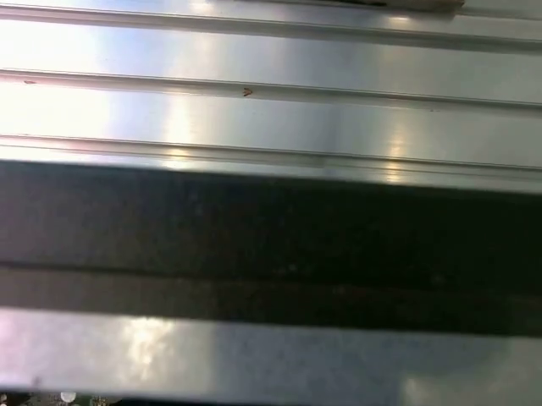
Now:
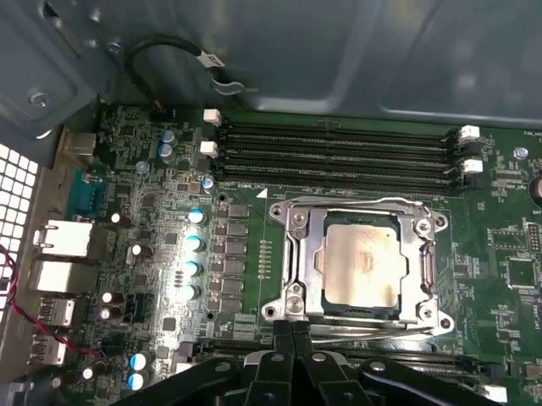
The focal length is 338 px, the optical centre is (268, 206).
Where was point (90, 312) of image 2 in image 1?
out of view
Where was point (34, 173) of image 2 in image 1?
out of view
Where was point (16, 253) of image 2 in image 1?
out of view
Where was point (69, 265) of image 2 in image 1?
out of view
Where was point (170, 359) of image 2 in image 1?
out of view
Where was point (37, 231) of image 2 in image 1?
out of view
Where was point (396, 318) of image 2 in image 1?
out of view
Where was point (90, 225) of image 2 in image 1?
out of view
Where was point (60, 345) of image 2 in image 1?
out of view
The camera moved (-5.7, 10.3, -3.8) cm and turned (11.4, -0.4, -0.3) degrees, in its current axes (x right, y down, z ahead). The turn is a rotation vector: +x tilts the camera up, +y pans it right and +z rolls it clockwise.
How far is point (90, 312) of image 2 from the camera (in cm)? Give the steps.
Match in image 1: out of view, so can't triangulate
Estimated depth ≈ 17.6 cm
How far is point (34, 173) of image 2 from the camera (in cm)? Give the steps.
Match in image 1: out of view, so can't triangulate
Estimated depth ≈ 15.8 cm
